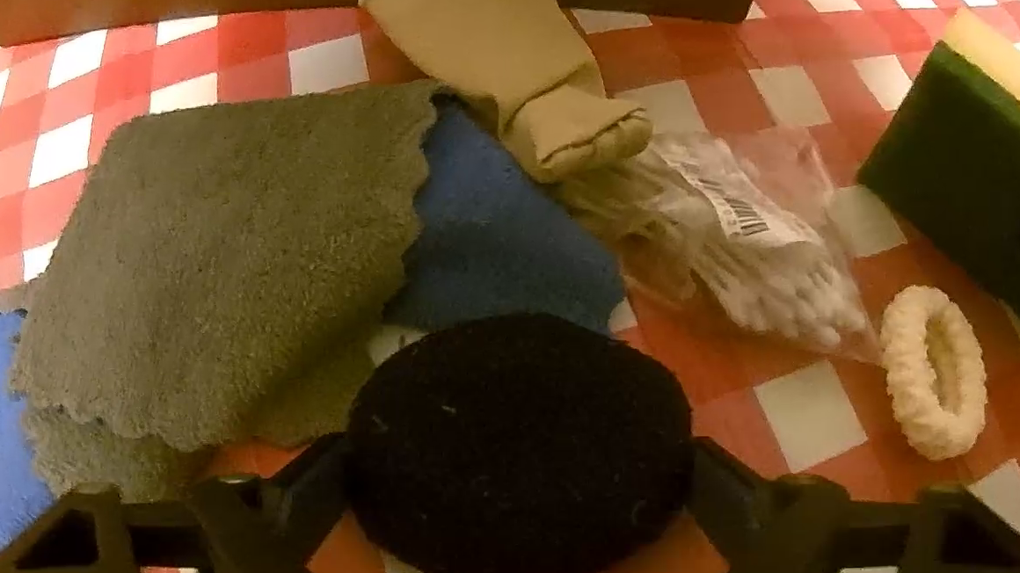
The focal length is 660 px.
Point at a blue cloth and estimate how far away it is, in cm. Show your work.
Pixel: (514, 239)
Edge pixels: (414, 209), (607, 251)
Size in pixels = sqrt((607 - 414)^2 + (251 - 209)^2) = 198 px
Physical size ≈ 5.3 cm
Distance from the camera = focal length * physical size / size in pixels = 660 * 5.3 / 198 = 17.7 cm
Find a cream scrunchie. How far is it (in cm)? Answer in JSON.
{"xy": [936, 375], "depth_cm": 17.0}
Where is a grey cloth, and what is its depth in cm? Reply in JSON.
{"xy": [223, 272], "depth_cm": 15.2}
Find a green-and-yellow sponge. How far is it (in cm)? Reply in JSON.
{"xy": [998, 167], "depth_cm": 15.2}
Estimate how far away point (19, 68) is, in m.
0.22
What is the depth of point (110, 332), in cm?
14.2
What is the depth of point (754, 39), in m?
0.24
